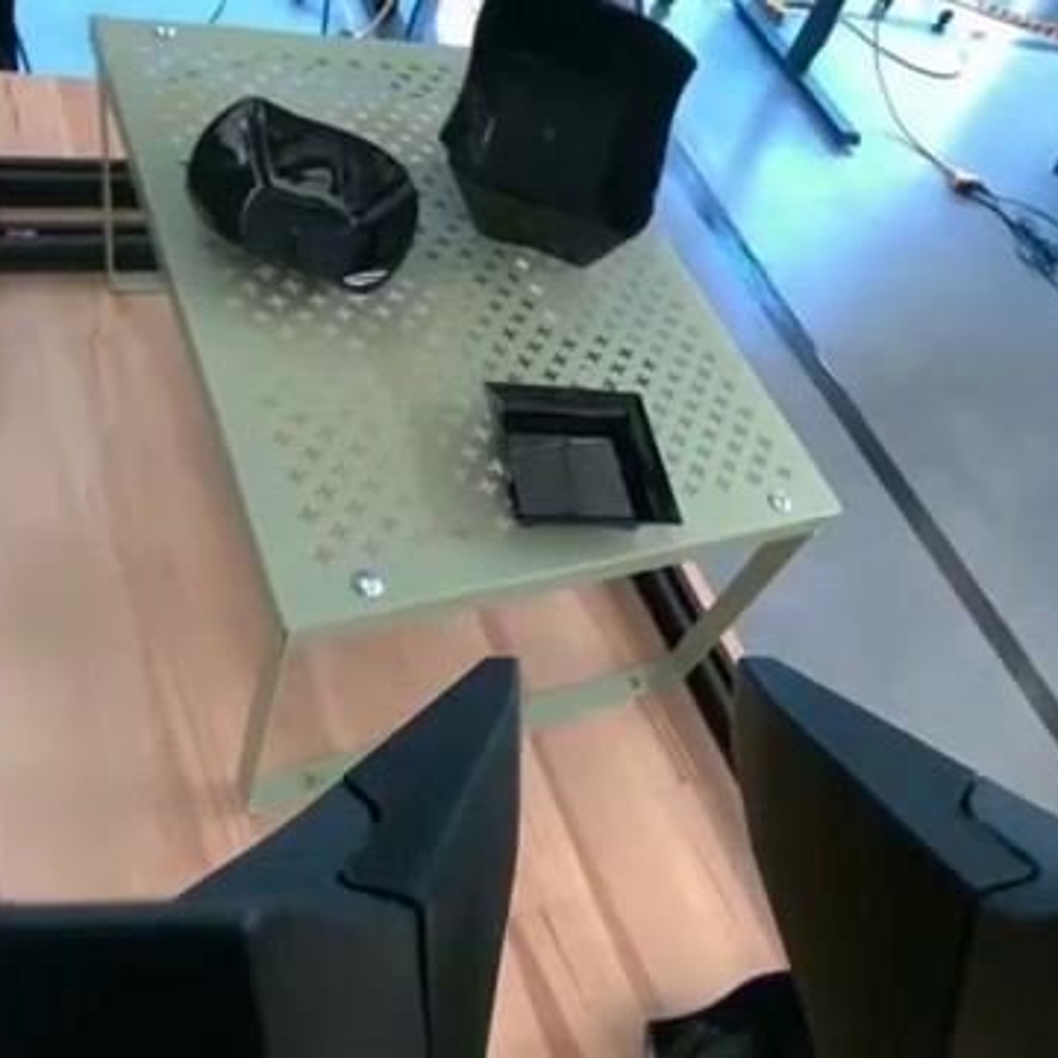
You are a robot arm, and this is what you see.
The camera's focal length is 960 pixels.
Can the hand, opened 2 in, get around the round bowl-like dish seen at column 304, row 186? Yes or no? No
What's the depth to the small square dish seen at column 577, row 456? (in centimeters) 34.2 cm
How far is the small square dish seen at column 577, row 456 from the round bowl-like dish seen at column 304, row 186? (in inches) 5.8 in
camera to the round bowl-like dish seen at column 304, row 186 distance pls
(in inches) 14.2 in
